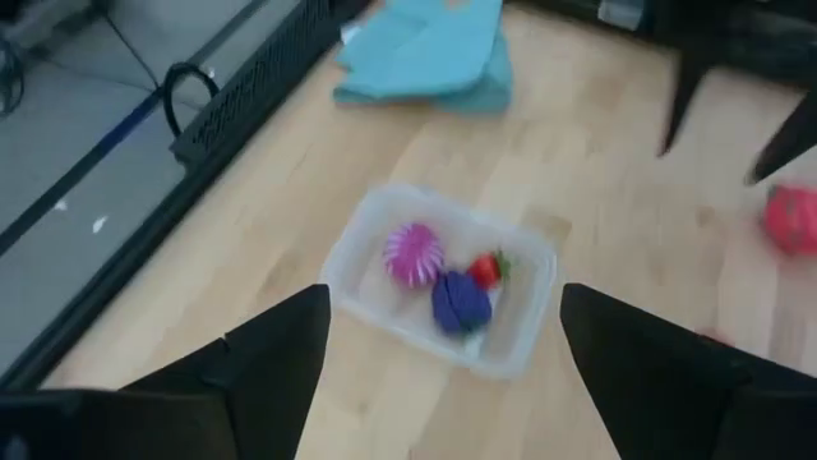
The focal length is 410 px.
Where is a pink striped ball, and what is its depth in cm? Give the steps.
Pixel: (412, 253)
Opposite edges: (403, 225), (423, 286)
Size in the image = sqrt((423 - 403)^2 + (286 - 225)^2) = 64 px
Actual size: about 5.8 cm
Distance from the camera = focal length * actual size / size in the image = 410 * 5.8 / 64 = 37.2 cm
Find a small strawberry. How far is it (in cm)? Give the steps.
Pixel: (489, 268)
Opposite edges: (476, 281), (503, 257)
Size in the image = sqrt((503 - 476)^2 + (281 - 257)^2) = 36 px
Actual size: about 3.2 cm
Distance from the camera = focal length * actual size / size in the image = 410 * 3.2 / 36 = 36.4 cm
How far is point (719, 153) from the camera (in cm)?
44.7
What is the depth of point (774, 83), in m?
0.489
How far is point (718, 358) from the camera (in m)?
0.065
